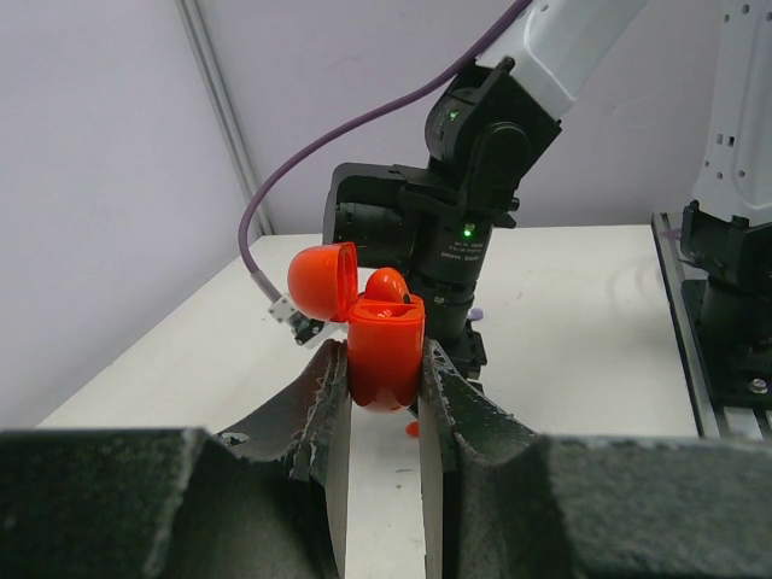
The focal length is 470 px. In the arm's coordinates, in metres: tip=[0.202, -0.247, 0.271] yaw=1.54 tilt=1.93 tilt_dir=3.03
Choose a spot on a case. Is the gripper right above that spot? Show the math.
Case: pixel (386, 349)
Where the gripper would land: (386, 351)
Offset right in the picture ≈ 0.004 m
Offset up in the picture ≈ -0.023 m
Picture right, in the arm's axes = (cos(yaw), sin(yaw)) = (cos(1.54), sin(1.54)) = (0.031, 1.000)
Picture up, in the arm's axes = (-sin(yaw), cos(yaw)) = (-1.000, 0.031)
Move = offset right · picture right + offset up · picture up = 0.004 · (0.031, 1.000) + (-0.023) · (-1.000, 0.031) = (0.023, 0.003) m
New position = tip + move = (0.202, -0.247) + (0.023, 0.003) = (0.225, -0.244) m
Distance to move = √(0.023² + 0.003²) = 0.023 m
Lined up (within 0.02 m)? 0.023 ≥ 0.02, so no
